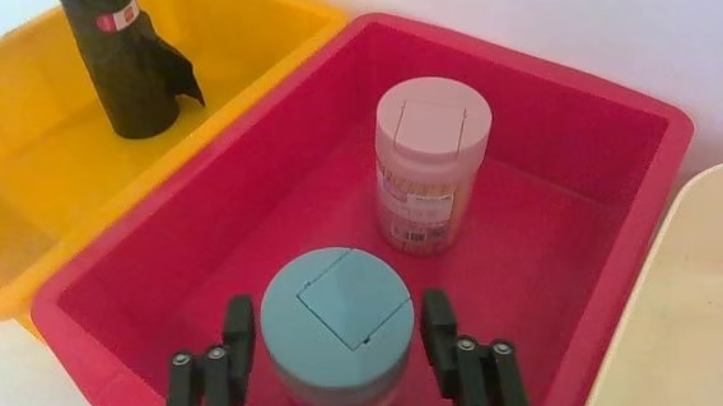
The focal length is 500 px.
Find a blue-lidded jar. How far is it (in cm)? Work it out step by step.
Pixel: (334, 326)
Edge pixels: (337, 247), (337, 401)
Apparent span = 401 - 247 = 154 px
Real span ≈ 5.0 cm
Depth = focal length × real span / apparent span = 500 × 5.0 / 154 = 16.2 cm
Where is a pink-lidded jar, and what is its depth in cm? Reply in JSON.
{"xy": [429, 163], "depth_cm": 20.7}
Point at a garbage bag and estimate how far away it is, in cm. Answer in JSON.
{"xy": [99, 10], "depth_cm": 26.5}
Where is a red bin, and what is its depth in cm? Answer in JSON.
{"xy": [544, 278], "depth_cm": 24.8}
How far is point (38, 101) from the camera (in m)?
0.336
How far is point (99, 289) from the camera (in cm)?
20.3
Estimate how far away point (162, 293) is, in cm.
23.6
